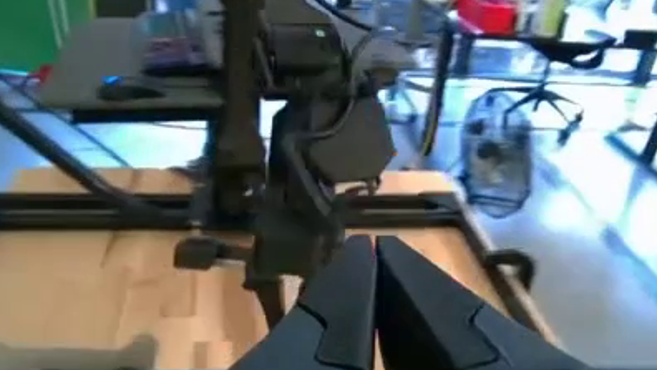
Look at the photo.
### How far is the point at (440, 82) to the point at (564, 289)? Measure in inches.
49.2 inches

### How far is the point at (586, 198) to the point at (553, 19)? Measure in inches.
40.2 inches

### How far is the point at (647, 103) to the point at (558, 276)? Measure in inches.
98.9 inches

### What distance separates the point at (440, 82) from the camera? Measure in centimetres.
290.0 centimetres

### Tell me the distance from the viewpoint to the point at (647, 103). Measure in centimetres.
407.3 centimetres

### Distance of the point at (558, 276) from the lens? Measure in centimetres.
230.1 centimetres

